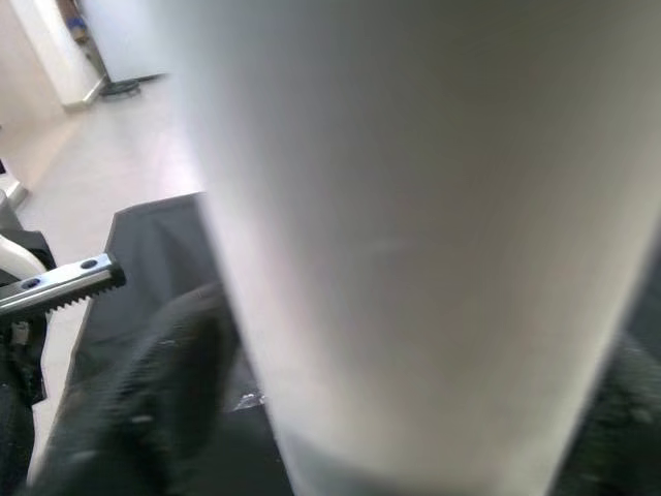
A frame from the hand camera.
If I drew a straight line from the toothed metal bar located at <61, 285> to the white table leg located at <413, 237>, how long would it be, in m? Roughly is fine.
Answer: 0.16 meters.
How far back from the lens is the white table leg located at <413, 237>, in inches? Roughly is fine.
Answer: 2 inches.
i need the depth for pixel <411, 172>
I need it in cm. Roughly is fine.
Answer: 4 centimeters.
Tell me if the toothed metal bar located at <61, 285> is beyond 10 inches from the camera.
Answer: No.
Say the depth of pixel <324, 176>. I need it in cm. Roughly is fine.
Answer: 4 centimeters.
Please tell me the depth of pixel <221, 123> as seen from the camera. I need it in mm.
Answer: 48 millimeters.
